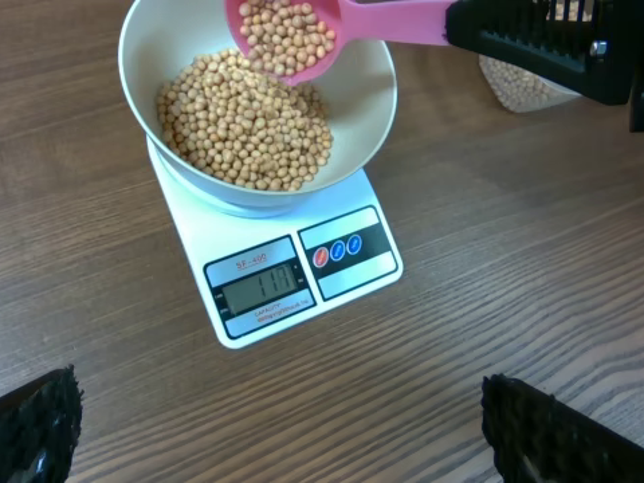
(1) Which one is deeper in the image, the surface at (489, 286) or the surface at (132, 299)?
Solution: surface at (489, 286)
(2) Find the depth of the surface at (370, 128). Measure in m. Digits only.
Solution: 0.287
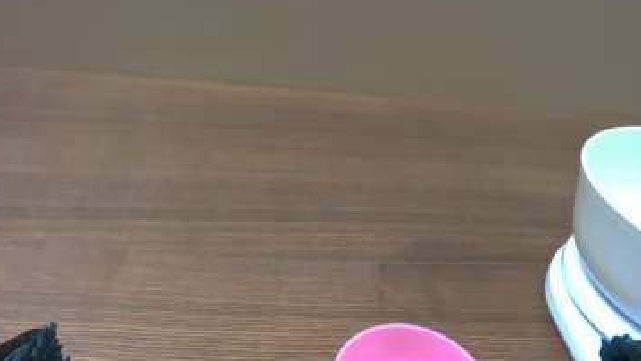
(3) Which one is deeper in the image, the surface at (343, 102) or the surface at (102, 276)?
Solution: surface at (343, 102)
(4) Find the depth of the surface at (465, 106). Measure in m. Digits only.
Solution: 0.625
